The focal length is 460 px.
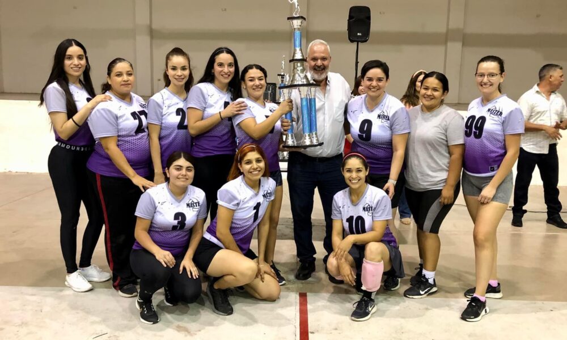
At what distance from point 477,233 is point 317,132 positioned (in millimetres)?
1167

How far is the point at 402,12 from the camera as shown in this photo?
1095cm

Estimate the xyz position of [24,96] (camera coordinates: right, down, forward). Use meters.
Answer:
(-6.14, -1.75, 10.90)

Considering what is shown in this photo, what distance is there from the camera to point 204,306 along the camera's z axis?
2818 millimetres

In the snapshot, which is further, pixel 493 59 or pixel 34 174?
pixel 34 174

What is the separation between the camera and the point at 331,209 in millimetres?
3342

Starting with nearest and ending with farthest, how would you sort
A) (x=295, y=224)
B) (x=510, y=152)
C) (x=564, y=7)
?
(x=510, y=152)
(x=295, y=224)
(x=564, y=7)

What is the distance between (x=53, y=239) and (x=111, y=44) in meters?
8.35

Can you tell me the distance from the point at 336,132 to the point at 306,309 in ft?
3.89

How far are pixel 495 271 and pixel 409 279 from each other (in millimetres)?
572

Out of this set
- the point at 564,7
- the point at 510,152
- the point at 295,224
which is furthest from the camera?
the point at 564,7

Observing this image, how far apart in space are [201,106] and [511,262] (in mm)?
2734

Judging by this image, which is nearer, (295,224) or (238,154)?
(238,154)

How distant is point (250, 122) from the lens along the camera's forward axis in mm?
2922

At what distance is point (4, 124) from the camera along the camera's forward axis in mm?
7348

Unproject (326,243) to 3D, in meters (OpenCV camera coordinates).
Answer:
(0.32, 0.56, 3.45)

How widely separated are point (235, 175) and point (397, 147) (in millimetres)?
1062

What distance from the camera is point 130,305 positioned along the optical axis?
111 inches

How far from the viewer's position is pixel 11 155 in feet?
23.6

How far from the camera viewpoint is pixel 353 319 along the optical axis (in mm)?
2666

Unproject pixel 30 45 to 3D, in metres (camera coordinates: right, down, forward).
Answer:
(-6.22, -3.07, 11.30)

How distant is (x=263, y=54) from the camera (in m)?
11.2

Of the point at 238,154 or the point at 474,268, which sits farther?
the point at 474,268
